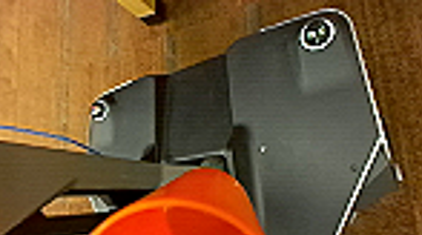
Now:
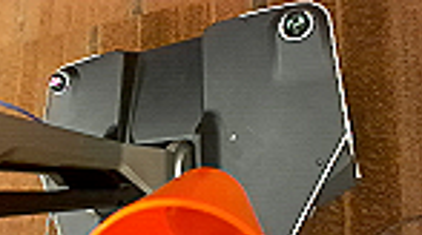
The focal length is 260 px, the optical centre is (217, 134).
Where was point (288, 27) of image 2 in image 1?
[309, 37]
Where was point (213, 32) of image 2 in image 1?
[236, 49]
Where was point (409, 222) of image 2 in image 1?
out of view
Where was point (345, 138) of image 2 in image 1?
[380, 142]
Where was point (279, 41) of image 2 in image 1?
[302, 52]
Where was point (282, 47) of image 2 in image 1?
[305, 57]
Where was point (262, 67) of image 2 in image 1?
[287, 78]
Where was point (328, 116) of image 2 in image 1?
[359, 121]
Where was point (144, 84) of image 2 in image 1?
[175, 104]
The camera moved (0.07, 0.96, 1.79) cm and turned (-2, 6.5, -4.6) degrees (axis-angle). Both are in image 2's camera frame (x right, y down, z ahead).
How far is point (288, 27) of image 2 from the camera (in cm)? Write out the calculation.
Same point in image 1: (309, 37)
Lens distortion: small
Without the rotation = (309, 37) rotated by (2, -6.5, 4.6) degrees = (286, 36)
Shift in y = 36 - 27 = 9 px, too small to triangulate
Estimated depth ≈ 44.1 cm
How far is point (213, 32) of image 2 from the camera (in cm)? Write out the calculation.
Same point in image 1: (236, 49)
Lens distortion: small
Without the rotation = (236, 49) rotated by (2, -6.5, 4.6) degrees = (214, 40)
Shift in y = 40 - 32 = 8 px, too small to triangulate
Estimated depth ≈ 49.6 cm
